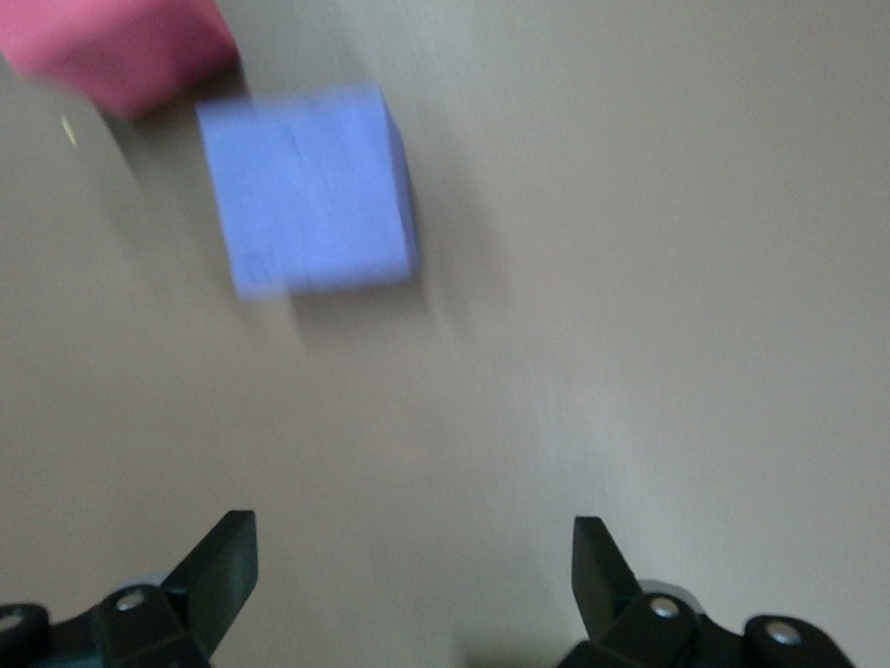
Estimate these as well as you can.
### Compared with the purple-blue block seen at <308, 167>, which side is the salmon-pink block seen at <128, 54> on in the image, left or right?
Left

### Does forward motion of 0.021 m put the gripper's fingertips on the near side of the point level with the salmon-pink block seen at <128, 54>?
Yes

### Does a 0.01 m forward stroke of the gripper leave the fingertips short of the purple-blue block seen at <308, 167>?
Yes

### As the frame is displayed, does the salmon-pink block seen at <128, 54> sit down or up from the purple-blue block seen at <308, 167>?
Up

